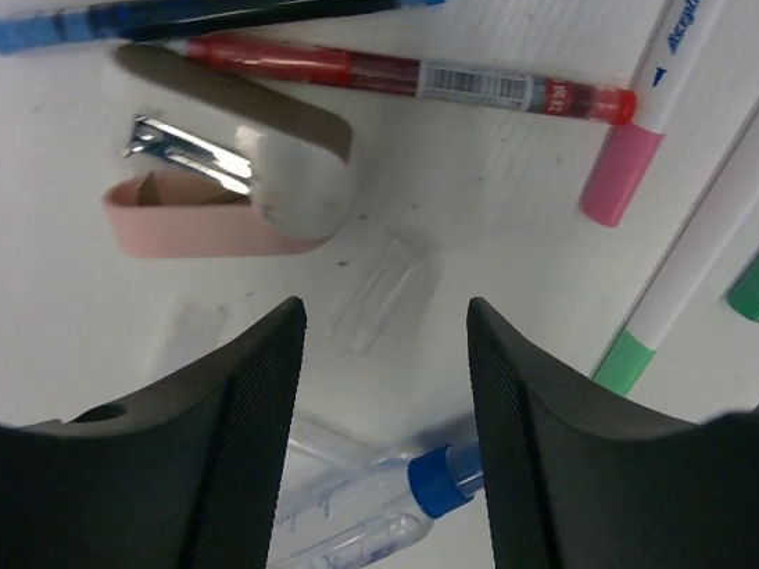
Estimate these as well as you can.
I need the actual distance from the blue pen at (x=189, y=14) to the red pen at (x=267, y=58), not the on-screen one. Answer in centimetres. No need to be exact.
2 centimetres
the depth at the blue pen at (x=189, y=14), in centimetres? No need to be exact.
13 centimetres
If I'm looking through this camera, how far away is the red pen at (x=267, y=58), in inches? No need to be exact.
5 inches
